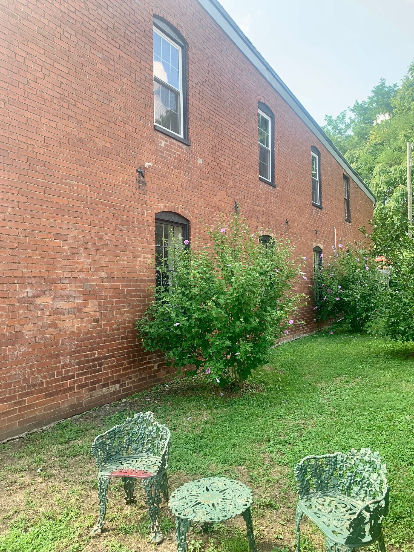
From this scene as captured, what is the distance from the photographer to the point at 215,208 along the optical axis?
8070 millimetres

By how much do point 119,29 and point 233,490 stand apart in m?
6.45

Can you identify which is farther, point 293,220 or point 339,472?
point 293,220

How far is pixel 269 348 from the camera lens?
580cm

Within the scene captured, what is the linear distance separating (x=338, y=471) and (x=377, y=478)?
1.07ft

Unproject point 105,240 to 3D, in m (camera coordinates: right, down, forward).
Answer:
(-1.47, -0.51, 5.55)

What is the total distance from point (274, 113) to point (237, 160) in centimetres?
311

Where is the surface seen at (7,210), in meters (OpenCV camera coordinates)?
(-2.25, -0.74, 4.30)

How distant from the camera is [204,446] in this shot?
4020 millimetres

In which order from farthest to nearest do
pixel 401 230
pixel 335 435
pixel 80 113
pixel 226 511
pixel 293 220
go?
1. pixel 293 220
2. pixel 401 230
3. pixel 80 113
4. pixel 335 435
5. pixel 226 511

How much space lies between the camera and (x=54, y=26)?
493 cm

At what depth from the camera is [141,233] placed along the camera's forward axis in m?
6.16

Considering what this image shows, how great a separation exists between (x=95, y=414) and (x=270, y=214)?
7228 millimetres

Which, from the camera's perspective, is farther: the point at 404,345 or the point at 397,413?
the point at 404,345

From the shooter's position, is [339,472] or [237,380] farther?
[237,380]

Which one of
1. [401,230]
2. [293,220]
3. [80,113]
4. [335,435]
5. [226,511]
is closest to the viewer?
[226,511]

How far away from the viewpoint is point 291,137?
12.2 m

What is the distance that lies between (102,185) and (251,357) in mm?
3339

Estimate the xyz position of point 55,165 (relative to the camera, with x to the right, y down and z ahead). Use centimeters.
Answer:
(-194, -142, 488)

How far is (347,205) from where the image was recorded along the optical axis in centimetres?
1809

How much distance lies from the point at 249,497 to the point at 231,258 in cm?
377

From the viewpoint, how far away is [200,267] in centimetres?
553

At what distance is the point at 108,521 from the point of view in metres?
2.81
